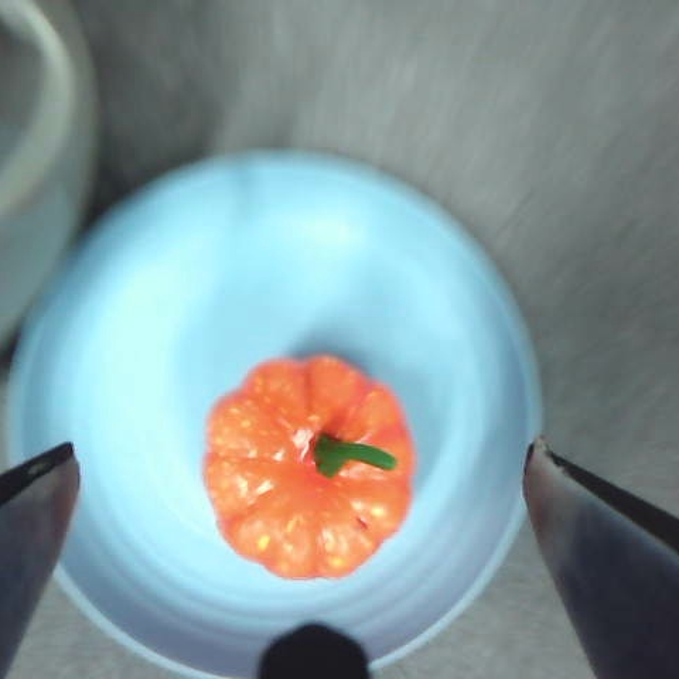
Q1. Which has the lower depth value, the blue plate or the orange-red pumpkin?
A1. orange-red pumpkin

